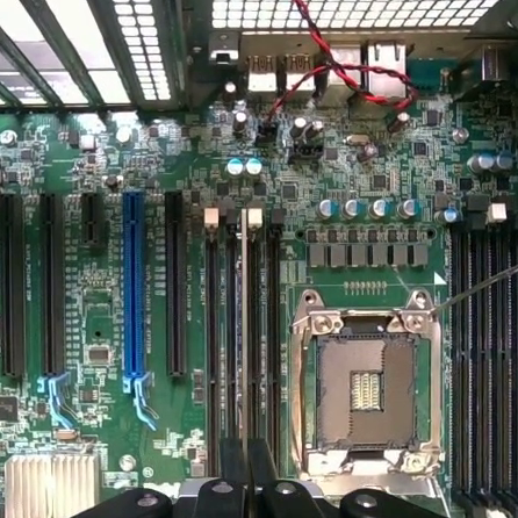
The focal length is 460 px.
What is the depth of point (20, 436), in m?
0.23
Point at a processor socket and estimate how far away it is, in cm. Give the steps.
Location: (366, 391)
Endpoints: (289, 393), (440, 393)
Size in the image = 440 - 289 = 151 px
Actual size ~ 7.7 cm
Distance = focal length * actual size / size in the image = 460 * 7.7 / 151 = 23.5 cm
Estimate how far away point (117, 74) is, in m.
0.19
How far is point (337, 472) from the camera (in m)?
0.23
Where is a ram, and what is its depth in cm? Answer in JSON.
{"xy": [244, 322], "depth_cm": 22.1}
